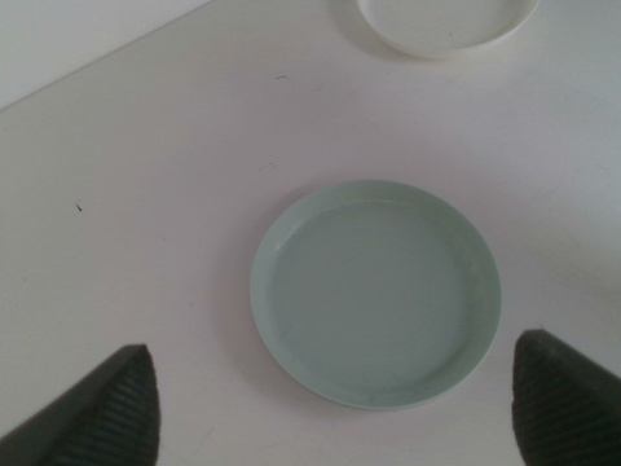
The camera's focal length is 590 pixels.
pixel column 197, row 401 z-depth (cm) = 42
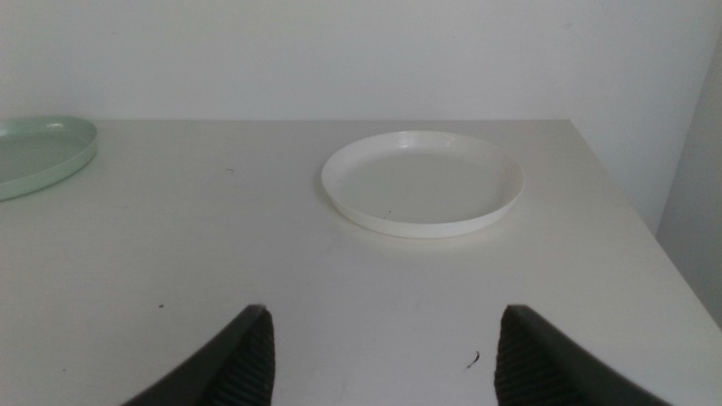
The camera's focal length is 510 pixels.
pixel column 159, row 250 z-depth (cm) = 41
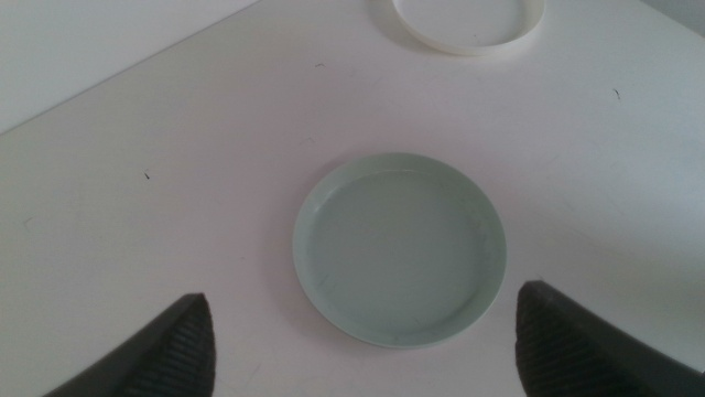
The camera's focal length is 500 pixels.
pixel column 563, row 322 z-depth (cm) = 10
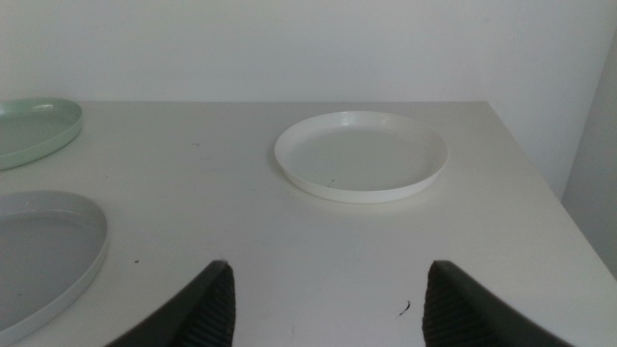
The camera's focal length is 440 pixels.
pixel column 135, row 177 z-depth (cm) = 46
